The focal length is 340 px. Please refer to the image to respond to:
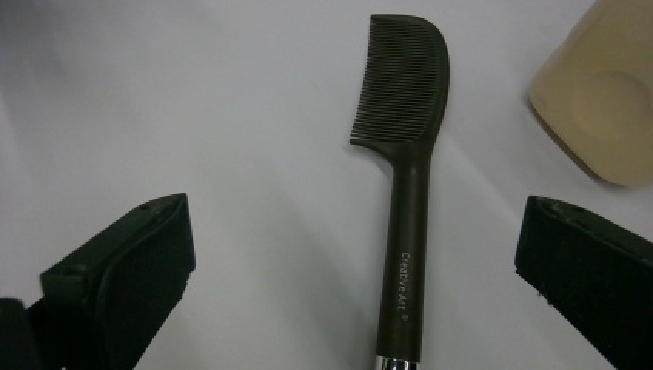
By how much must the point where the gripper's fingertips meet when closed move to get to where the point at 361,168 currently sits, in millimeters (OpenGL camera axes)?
(11, 15, -75)

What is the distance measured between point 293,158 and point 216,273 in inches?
2.90

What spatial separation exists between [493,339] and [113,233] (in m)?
0.16

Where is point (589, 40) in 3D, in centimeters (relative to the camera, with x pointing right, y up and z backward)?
(11.7, 6.4, -14.8)

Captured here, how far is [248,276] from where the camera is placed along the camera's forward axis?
0.545 feet

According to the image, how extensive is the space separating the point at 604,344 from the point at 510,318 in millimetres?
96

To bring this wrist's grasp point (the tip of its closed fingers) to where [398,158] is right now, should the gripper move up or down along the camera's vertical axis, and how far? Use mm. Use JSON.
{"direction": "up", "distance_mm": 21}

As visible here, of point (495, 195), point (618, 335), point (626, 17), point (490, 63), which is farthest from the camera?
point (490, 63)

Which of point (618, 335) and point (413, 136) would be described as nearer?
point (618, 335)

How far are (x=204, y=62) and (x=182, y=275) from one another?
17.8cm

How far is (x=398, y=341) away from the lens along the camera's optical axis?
136 mm

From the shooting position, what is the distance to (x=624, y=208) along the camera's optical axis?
0.18m

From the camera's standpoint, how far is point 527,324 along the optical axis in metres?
0.16

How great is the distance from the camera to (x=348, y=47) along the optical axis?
0.22 m

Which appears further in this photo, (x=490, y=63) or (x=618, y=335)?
(x=490, y=63)

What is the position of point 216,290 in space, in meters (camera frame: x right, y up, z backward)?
(-0.054, -0.052, -0.164)

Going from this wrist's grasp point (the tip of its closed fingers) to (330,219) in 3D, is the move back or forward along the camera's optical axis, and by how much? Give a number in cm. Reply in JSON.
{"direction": "forward", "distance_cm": 6.4}

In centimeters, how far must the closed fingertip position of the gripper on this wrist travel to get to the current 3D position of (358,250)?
6.4

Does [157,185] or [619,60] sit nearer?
[619,60]

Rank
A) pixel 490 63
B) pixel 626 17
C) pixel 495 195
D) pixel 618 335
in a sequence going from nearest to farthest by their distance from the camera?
1. pixel 618 335
2. pixel 626 17
3. pixel 495 195
4. pixel 490 63

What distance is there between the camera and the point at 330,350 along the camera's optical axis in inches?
6.04

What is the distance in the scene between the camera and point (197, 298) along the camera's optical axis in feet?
0.53

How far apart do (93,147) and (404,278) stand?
188 mm

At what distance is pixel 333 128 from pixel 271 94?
45 millimetres

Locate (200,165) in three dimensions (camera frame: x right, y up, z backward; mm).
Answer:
(-71, 11, -189)

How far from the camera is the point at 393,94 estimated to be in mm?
199

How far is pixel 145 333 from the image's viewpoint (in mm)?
64
